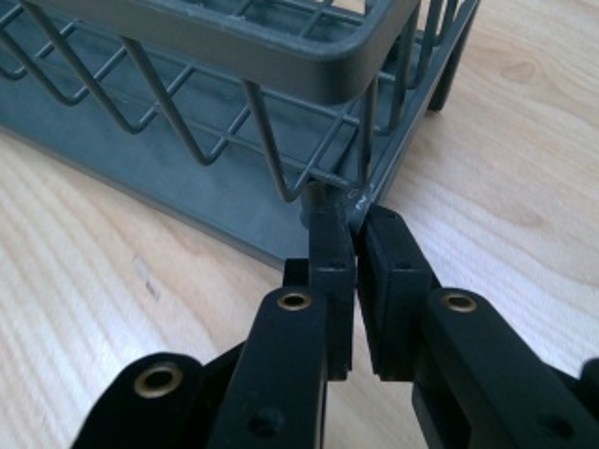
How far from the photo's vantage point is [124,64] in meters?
0.182

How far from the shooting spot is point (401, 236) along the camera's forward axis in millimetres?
88

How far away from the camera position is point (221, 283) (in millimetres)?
151

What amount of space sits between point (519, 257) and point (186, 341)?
12.2cm

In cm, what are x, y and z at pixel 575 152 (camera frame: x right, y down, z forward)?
(11.1, -2.9, 15.7)

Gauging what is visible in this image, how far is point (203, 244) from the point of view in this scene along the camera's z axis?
0.159m

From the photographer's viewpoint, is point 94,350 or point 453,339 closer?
point 453,339

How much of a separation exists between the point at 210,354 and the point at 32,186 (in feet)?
0.368

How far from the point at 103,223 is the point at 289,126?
3.34 inches

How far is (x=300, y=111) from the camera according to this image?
0.529 feet

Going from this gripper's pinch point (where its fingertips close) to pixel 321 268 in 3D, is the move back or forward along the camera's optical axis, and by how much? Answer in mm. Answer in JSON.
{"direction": "back", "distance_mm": 35}

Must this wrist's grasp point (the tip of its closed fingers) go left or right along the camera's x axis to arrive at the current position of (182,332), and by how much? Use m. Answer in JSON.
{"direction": "left", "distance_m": 0.055}

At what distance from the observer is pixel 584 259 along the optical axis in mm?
139

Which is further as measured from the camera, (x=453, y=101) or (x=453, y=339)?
(x=453, y=101)

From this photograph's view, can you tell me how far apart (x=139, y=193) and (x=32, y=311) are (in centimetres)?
6.0

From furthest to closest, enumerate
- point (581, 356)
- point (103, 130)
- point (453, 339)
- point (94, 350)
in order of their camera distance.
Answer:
point (103, 130) > point (94, 350) > point (581, 356) > point (453, 339)

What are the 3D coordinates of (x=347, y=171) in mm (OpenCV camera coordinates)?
(16, -18, 138)

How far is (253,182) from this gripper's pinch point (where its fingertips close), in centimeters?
5.0

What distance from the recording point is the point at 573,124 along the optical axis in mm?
163

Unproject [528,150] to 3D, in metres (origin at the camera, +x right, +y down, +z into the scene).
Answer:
(0.093, -0.030, 0.160)

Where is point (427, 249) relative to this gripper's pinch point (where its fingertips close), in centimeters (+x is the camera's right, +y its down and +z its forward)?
(3.3, 0.3, 3.6)

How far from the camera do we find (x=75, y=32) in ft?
0.641

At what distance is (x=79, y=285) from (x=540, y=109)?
0.655ft

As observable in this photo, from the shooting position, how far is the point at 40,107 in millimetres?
180

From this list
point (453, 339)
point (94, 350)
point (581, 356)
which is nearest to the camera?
point (453, 339)

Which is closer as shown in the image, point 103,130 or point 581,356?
point 581,356

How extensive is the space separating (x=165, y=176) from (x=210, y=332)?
0.060 metres
